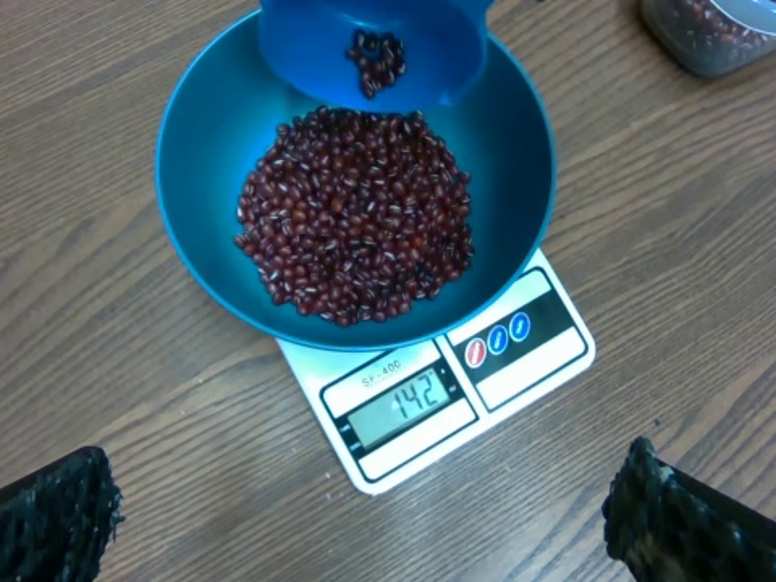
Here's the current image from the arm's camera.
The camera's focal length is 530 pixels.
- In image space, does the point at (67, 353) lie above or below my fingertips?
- above
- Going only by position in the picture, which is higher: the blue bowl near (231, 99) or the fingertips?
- the blue bowl near (231, 99)
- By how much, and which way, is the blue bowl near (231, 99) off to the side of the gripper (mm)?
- 68 mm to the left
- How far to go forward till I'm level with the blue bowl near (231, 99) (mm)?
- 201 mm
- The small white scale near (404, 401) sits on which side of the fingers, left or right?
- right
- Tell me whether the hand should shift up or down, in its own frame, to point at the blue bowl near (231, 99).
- up
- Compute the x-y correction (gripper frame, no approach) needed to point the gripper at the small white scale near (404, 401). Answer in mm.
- 18 mm to the right, then 102 mm down
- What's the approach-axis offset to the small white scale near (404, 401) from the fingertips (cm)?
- 15.4 cm
